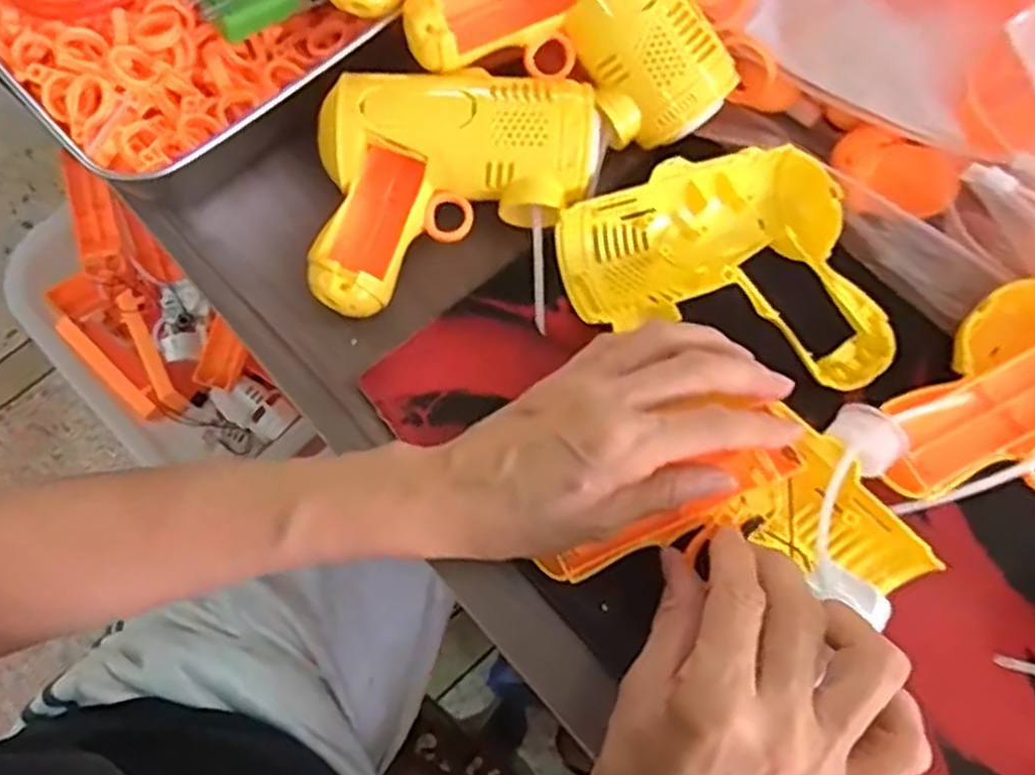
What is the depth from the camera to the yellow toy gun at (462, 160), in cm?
36.8
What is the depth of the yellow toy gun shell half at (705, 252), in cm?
37.4
